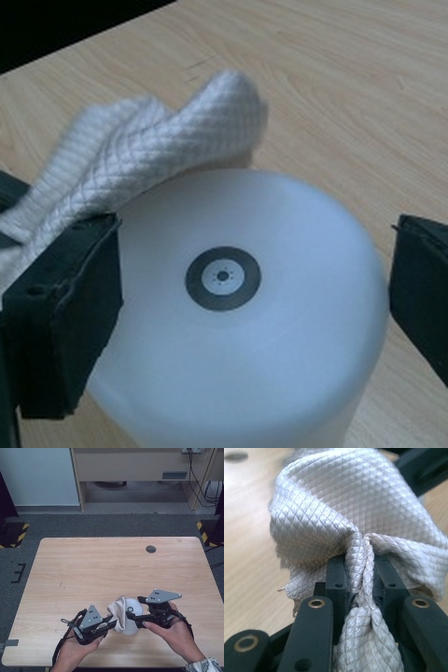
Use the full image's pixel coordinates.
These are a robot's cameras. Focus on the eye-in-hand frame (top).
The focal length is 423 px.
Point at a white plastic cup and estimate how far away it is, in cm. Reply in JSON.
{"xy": [237, 303], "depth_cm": 9.1}
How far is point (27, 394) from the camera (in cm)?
6.6
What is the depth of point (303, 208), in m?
0.11
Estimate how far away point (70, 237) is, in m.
0.08
